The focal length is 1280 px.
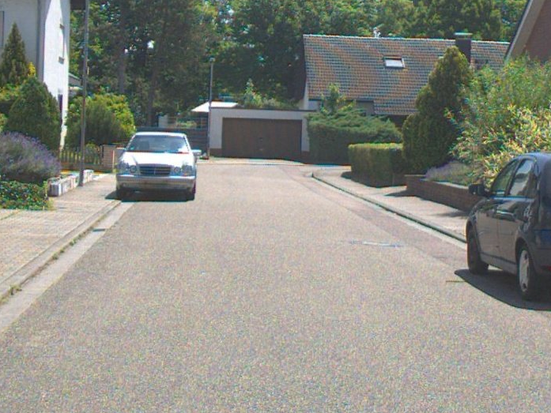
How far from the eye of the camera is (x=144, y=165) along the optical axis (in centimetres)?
2807

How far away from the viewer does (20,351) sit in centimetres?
879

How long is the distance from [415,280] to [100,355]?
5.51m

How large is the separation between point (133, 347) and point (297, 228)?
11.2 metres

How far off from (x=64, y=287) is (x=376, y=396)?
5.47 meters

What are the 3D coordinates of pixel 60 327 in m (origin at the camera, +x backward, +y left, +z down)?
(-9.86, 1.65, 0.88)

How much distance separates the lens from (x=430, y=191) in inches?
1300

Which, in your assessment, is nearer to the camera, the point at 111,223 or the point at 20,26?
the point at 111,223

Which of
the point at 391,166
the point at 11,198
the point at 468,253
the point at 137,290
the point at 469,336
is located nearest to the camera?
the point at 469,336

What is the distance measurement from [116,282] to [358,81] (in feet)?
194

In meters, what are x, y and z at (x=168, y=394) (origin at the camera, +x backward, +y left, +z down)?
(-7.40, 0.61, 1.03)

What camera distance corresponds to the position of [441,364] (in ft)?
27.4

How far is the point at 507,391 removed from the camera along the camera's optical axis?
7.63 meters

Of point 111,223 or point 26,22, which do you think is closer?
point 111,223

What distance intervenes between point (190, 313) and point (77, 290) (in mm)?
1974

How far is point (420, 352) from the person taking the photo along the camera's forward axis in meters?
8.75

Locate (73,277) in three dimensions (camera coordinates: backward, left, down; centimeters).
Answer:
(-1311, 206, 69)

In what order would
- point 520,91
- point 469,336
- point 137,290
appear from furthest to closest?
1. point 520,91
2. point 137,290
3. point 469,336

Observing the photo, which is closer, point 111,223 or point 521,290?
point 521,290

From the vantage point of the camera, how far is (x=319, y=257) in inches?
607

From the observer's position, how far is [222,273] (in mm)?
13454

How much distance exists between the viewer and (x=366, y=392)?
736 centimetres

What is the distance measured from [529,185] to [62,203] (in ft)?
44.3
